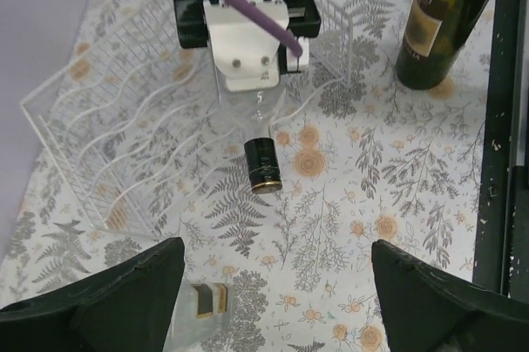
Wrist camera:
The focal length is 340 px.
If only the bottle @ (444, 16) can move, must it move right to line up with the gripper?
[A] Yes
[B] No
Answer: B
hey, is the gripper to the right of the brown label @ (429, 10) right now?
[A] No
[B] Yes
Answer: A
